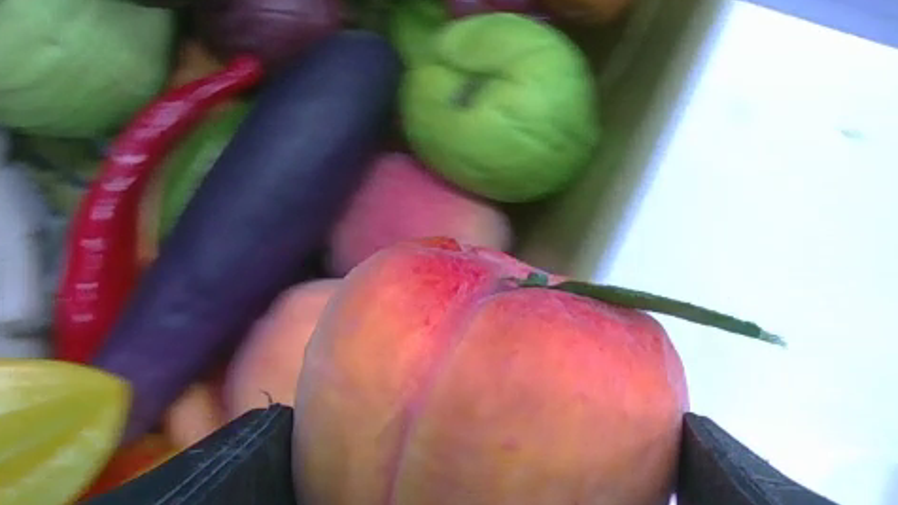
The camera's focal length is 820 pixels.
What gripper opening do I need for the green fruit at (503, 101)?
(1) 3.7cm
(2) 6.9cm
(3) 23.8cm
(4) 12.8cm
(2) 6.9cm
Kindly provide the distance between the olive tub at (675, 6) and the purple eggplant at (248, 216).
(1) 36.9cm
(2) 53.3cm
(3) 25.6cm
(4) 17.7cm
(4) 17.7cm
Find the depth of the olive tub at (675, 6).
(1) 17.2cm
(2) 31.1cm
(2) 31.1cm
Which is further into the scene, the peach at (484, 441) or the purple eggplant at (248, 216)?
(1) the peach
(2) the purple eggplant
(2) the purple eggplant
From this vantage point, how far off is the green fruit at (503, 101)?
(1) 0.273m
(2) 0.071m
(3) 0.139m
(1) 0.273m
